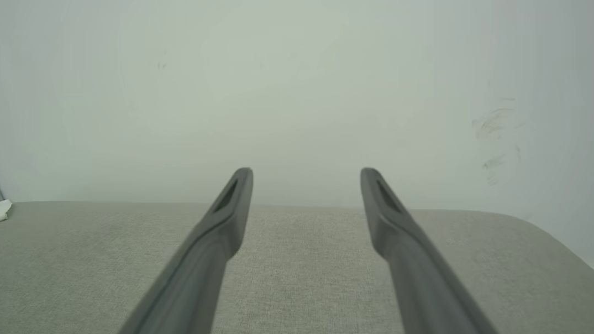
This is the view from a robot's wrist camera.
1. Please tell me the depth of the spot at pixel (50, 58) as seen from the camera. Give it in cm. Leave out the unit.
63.9
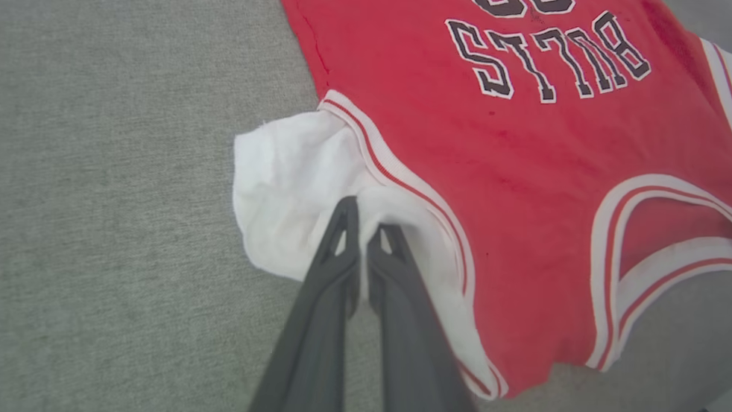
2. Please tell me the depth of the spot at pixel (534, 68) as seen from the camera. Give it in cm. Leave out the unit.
23.1
